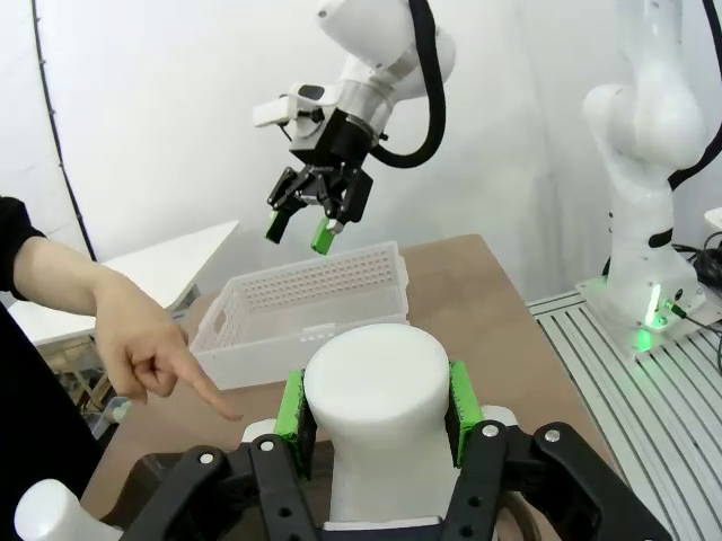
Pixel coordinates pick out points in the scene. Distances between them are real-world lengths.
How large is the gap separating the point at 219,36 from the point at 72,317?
3.355 ft

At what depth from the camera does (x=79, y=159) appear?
138.8 centimetres

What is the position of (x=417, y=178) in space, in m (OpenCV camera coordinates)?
(0.194, -0.329, 1.347)

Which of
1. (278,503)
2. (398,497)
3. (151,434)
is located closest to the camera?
(278,503)

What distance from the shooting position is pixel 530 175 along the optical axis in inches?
52.10

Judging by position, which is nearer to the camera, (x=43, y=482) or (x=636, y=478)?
(x=43, y=482)

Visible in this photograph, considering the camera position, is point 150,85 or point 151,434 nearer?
point 151,434

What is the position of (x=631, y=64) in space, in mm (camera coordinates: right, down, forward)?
(368, -288, 415)

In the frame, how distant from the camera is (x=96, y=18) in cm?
113.2

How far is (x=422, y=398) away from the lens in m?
0.13

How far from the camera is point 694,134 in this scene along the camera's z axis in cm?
38.4

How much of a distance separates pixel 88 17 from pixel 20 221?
134.0 centimetres

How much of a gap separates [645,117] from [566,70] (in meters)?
0.94

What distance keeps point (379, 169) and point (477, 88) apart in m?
0.43

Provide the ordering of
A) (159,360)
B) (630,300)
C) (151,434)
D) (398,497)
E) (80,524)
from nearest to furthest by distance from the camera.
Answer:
(398,497)
(80,524)
(159,360)
(151,434)
(630,300)

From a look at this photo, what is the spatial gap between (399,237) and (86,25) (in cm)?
154.4

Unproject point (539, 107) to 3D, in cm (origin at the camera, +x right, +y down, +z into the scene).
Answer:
(60.7, -57.0, 121.2)

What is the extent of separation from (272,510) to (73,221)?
2.16m

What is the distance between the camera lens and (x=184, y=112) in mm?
1297

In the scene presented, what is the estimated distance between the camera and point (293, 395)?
13.6 centimetres

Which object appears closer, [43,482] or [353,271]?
[43,482]

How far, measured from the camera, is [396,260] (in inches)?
22.55

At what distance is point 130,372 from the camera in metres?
0.32
